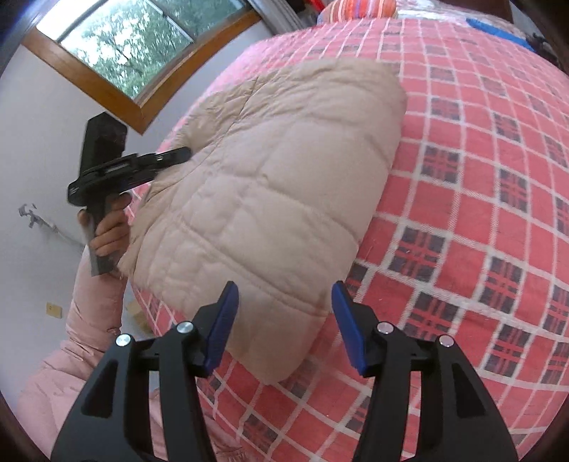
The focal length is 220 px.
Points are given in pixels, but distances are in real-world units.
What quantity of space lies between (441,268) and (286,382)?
0.19 metres

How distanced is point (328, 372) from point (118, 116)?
4.760 ft

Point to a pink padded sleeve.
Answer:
[92,313]

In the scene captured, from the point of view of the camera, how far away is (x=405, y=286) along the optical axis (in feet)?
0.57

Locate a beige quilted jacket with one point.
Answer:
[270,198]

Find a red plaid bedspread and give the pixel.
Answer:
(479, 220)

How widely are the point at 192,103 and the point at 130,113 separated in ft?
1.38

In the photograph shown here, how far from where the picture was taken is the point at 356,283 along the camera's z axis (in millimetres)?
200

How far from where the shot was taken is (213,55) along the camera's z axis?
1.09m

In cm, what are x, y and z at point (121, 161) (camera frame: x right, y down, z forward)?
(-17.5, -7.7, 17.7)

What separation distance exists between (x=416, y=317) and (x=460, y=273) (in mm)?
58

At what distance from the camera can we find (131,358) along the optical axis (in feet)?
0.18

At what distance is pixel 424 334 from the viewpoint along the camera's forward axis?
0.15 metres

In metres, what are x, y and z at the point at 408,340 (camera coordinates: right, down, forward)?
(0.048, 0.041, 0.068)

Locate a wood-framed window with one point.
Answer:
(117, 46)

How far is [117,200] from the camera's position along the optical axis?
0.20 metres

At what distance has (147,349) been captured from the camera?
68 mm

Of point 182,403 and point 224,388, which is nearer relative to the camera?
point 182,403

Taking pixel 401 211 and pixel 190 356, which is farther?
pixel 401 211

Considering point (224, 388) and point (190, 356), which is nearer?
point (190, 356)

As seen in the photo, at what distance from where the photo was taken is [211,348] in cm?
7.4
